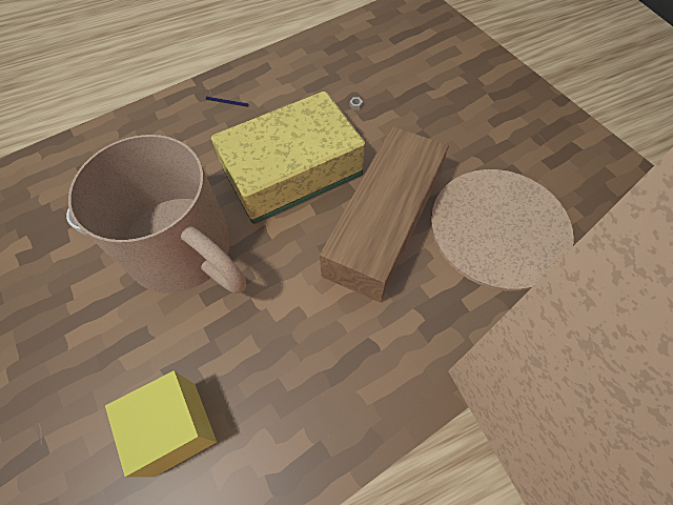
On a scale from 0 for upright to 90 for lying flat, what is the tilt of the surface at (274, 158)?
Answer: 90°
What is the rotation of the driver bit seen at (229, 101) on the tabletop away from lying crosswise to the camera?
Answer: 14°
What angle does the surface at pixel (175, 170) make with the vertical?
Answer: 0°
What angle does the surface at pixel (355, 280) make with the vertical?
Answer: 0°
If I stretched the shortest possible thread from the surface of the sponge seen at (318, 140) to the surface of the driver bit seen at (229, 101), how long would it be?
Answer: 5.1 centimeters
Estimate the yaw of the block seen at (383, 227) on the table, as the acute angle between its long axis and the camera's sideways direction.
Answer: 64°
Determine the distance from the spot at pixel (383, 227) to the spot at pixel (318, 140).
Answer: 8.2 centimeters
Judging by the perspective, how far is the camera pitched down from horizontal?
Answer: 62°
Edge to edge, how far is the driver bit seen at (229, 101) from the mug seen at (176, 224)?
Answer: 10.3 centimeters
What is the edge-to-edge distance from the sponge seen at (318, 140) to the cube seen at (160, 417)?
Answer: 11.8 centimeters
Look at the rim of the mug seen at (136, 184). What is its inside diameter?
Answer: 7.3 centimeters
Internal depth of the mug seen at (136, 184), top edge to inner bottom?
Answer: 6.6 centimeters
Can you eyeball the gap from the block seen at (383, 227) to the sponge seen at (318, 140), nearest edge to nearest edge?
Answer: 1.0 centimeters
